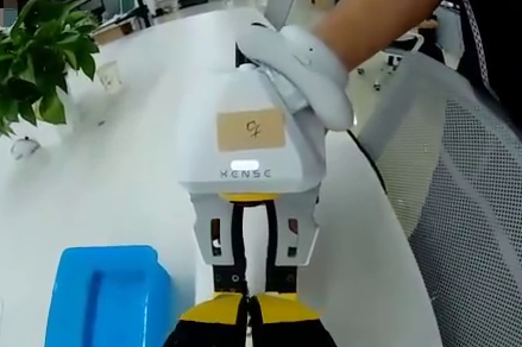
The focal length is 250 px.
[request] What's the overall length of the tan sticker?
A. 2.5cm
B. 0.5cm
C. 1.1cm
D. 5.5cm
[reply] A
[request] The tan sticker width?
[reply] 1.4cm
